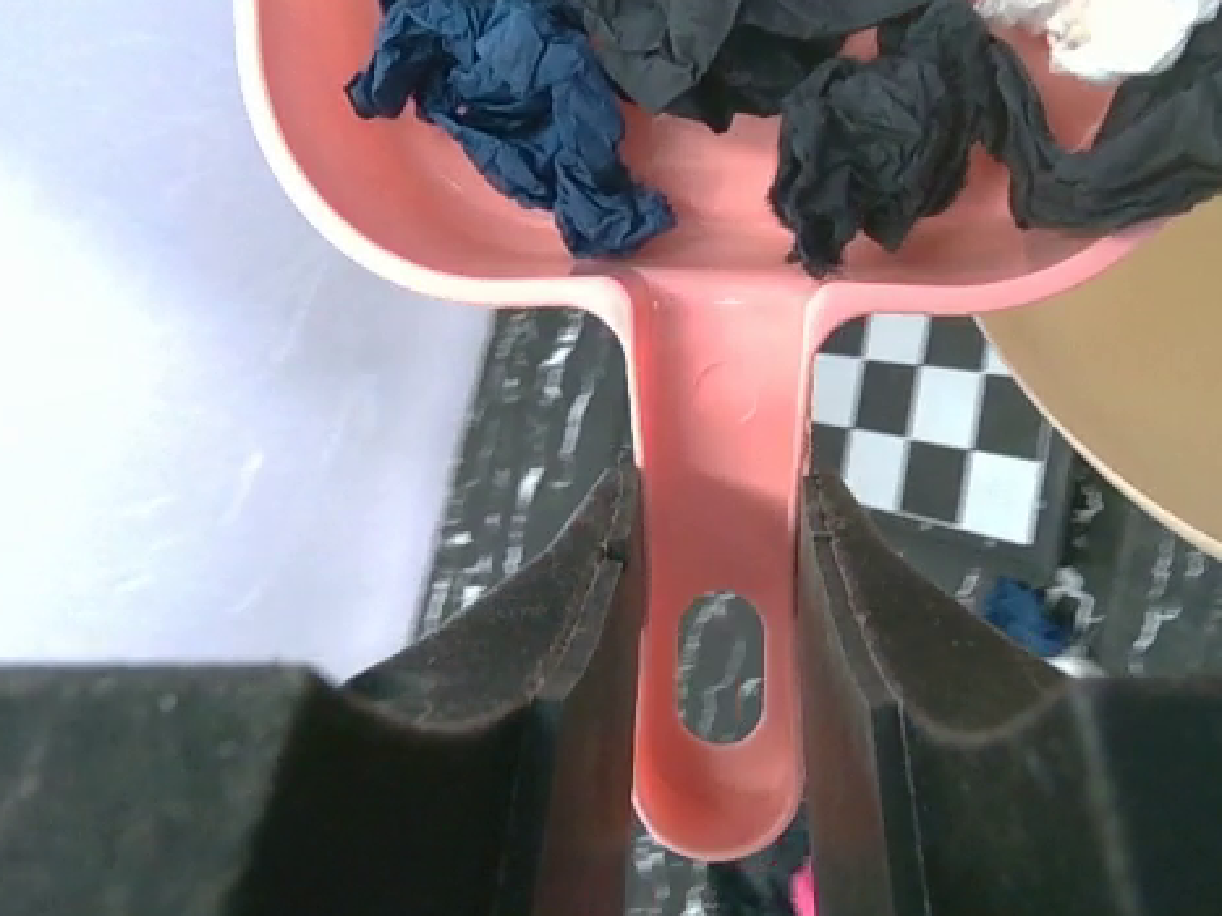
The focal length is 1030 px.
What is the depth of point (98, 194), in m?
0.680
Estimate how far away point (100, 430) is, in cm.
71.1
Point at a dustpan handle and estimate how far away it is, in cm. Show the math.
Location: (720, 357)
Edge pixels: (702, 856), (726, 281)
Apparent span = sqrt((726 - 702)^2 + (856 - 281)^2) = 576 px
Real span: about 8.2 cm
Distance = focal length * real span / apparent span = 1030 * 8.2 / 576 = 14.7 cm
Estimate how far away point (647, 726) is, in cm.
14.4
